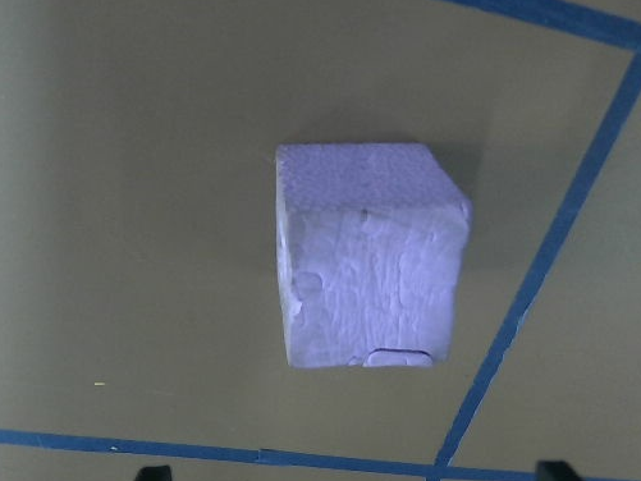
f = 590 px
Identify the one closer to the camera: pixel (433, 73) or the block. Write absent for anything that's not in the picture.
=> It looks like the block is nearer.
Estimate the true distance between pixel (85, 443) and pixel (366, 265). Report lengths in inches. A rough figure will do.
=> Roughly 8 inches.
